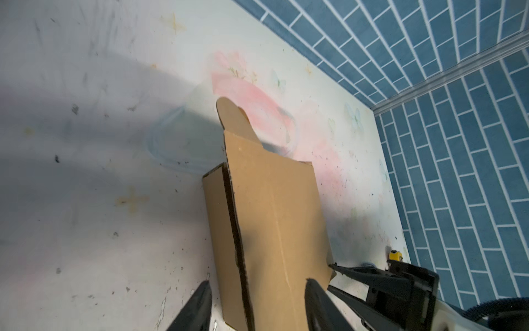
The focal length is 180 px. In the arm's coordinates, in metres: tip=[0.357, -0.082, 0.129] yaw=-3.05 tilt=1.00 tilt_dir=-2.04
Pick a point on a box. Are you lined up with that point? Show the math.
Box: pixel (269, 259)
Going straight down, the gripper lands at: (176, 270)
Offset right in the picture ≈ 0.039 m
Offset up in the picture ≈ 0.011 m
Picture right, in the arm's axes = (cos(yaw), sin(yaw)) = (cos(-3.05), sin(-3.05)) = (-0.996, -0.091)
Picture up, in the arm's axes = (-sin(yaw), cos(yaw)) = (0.091, -0.996)
Move = offset right · picture right + offset up · picture up = 0.039 · (-0.996, -0.091) + 0.011 · (0.091, -0.996) = (-0.038, -0.015) m
Target = tip + move = (0.357, -0.082) + (-0.038, -0.015) = (0.319, -0.097) m
Length of the move = √((-0.038)² + (-0.015)²) = 0.041 m
Lined up (within 0.02 m)? 0.041 ≥ 0.02, so no
